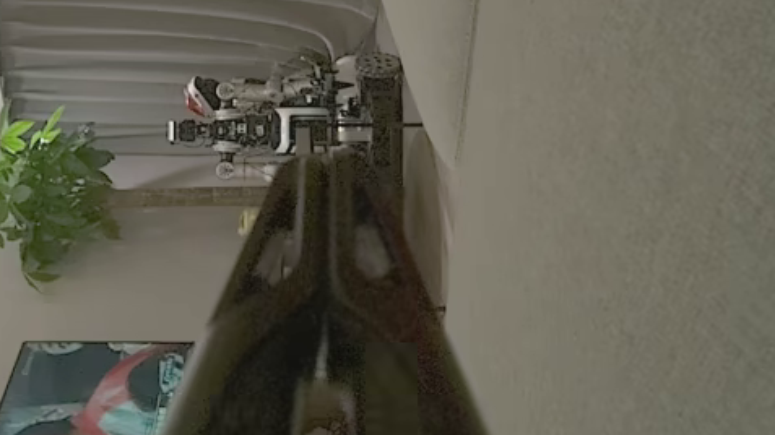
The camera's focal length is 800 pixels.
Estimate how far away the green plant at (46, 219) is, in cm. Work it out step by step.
True size ~ 79.0 cm
Opposite edges: (37, 122), (53, 280)
Size in the image = sqrt((53 - 37)**2 + (280 - 122)**2) = 159 px
Distance = focal length * true size / size in the image = 800 * 79.0 / 159 = 397.5 cm
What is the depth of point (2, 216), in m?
3.932
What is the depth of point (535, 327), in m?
0.368
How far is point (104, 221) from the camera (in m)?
4.109
